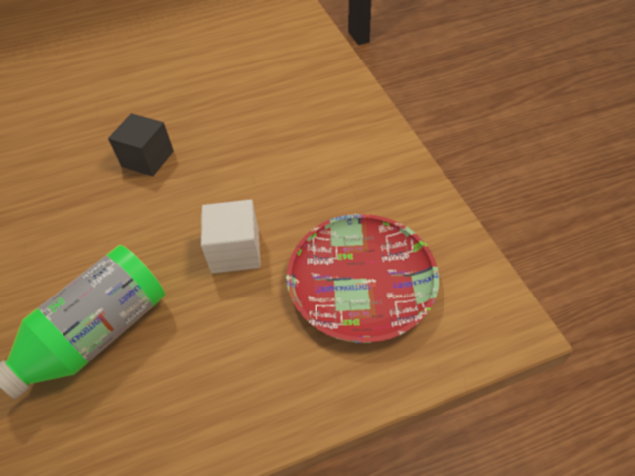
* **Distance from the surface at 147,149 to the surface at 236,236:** 172 mm
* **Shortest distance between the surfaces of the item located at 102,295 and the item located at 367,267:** 110 mm
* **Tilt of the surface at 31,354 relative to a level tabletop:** 41 degrees
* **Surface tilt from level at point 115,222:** 0 degrees
